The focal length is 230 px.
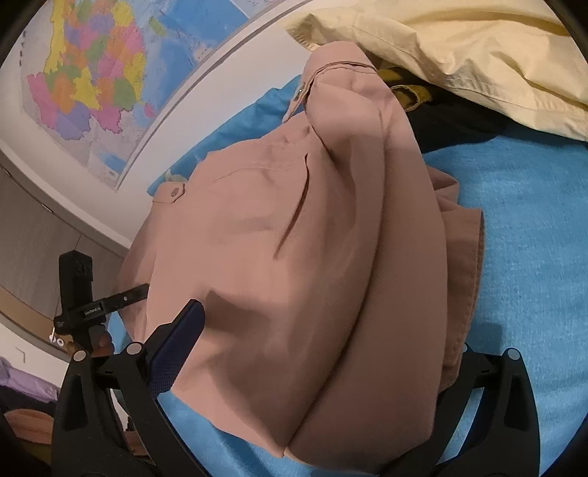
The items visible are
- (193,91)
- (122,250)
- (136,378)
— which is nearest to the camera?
(136,378)

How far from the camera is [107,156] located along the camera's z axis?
1.586 feet

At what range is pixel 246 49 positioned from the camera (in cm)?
22.7

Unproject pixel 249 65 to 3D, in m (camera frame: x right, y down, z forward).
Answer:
(-0.061, -0.246, 0.252)

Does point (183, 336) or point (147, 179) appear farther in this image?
point (147, 179)

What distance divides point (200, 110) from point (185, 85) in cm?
6.1

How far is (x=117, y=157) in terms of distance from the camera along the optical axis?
484 mm

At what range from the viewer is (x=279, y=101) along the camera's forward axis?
11.13 inches

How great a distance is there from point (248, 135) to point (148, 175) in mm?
401

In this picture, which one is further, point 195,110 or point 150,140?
point 150,140

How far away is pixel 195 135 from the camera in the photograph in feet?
1.30

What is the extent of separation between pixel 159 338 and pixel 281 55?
329mm

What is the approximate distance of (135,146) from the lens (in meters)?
0.44

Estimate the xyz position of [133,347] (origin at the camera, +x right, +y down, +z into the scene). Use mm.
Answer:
(-59, 41, 63)

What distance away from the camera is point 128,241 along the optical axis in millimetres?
1199

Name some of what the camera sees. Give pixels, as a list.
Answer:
- pink garment (294, 239)
- cream garment (459, 48)

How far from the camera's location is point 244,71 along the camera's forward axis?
261 mm

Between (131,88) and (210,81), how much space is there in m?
0.18
